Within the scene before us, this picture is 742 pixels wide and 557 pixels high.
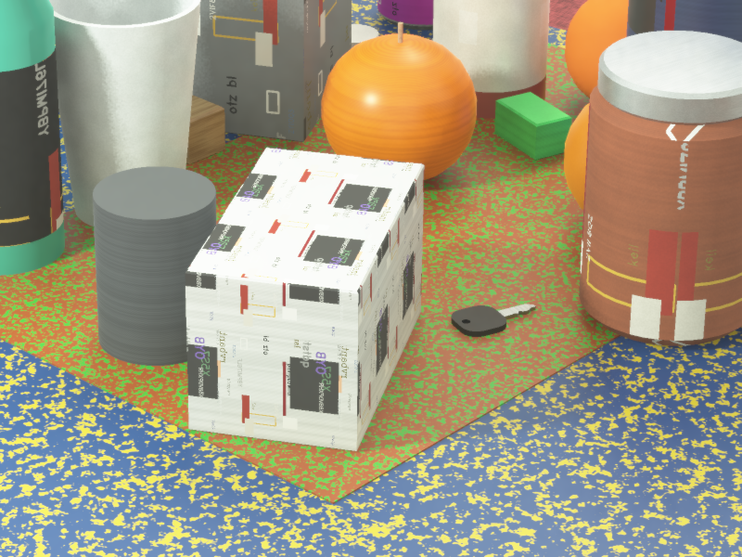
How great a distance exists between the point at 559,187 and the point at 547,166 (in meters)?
0.025

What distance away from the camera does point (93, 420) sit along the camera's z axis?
43.86 inches

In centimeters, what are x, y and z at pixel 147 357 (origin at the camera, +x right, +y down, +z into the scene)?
(-9.8, 3.5, 115.3)

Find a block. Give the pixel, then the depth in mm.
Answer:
[531, 125], 1343 mm

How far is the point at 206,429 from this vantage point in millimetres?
1104

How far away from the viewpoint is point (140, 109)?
1236 mm

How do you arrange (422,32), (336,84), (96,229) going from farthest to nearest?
(422,32), (336,84), (96,229)

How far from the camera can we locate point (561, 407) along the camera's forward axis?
112.9 centimetres

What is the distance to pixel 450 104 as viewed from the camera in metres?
1.287

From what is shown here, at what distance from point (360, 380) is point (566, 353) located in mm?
127

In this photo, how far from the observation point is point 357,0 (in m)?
1.547

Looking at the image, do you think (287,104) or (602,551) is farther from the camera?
(287,104)

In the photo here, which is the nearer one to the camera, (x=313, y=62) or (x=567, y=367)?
(x=567, y=367)

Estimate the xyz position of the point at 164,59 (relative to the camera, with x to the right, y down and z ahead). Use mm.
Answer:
(-97, -102, 1228)

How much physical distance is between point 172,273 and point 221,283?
7.0 cm

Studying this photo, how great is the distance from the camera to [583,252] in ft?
3.893

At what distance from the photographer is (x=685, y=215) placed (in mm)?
1140

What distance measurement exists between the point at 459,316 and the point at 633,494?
0.159 metres

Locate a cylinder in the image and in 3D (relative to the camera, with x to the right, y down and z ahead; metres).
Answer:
[148, 259], at (-0.096, -0.008, 1.131)
